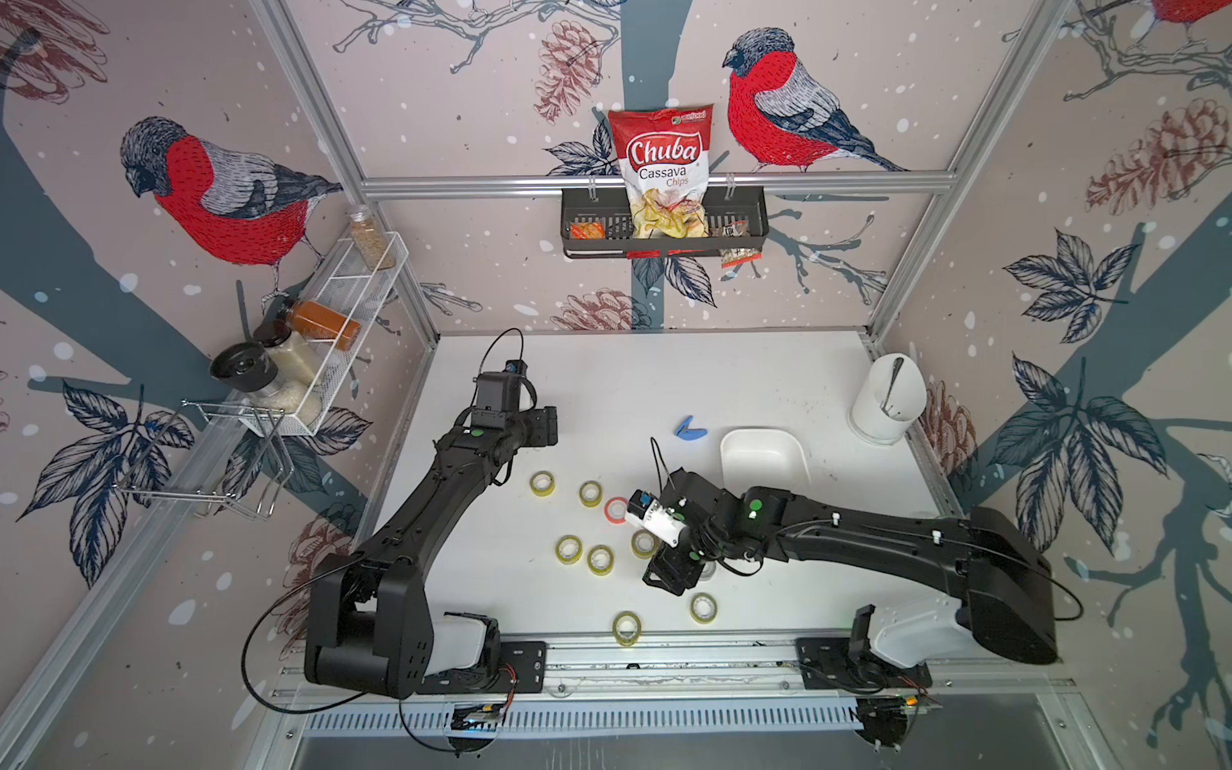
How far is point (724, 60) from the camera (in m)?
0.81
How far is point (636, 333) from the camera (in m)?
1.28
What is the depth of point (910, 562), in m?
0.46
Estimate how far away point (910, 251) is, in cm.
107.6
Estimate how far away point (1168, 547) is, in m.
0.60
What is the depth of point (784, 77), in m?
0.83
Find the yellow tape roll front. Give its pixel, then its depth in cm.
(702, 605), 80.1 cm
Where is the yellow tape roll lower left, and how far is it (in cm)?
(569, 549), 86.4 cm
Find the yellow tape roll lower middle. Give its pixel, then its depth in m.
(600, 559), 0.853 m
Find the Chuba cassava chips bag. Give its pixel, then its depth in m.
(663, 153), 0.817 m
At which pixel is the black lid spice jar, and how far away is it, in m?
(246, 366), 0.590 m
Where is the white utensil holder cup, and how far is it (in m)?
(889, 400), 0.976 m
